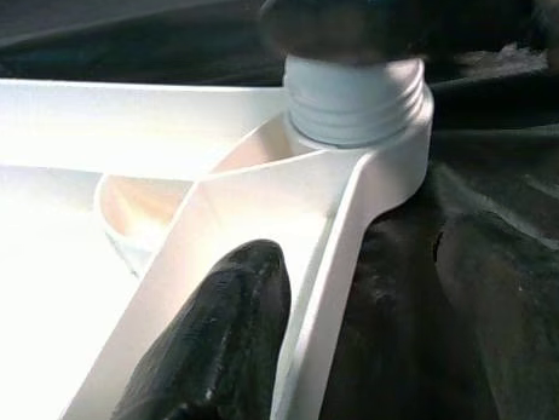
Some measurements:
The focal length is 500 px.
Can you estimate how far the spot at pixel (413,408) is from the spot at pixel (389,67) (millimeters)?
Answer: 90 millimeters
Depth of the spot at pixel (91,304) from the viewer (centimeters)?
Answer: 16.9 centimeters
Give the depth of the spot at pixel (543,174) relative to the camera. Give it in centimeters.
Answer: 16.1 centimeters
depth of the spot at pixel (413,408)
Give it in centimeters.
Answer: 12.1 centimeters
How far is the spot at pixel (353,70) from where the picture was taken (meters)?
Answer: 0.131 meters
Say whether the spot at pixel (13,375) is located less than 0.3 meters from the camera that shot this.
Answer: yes
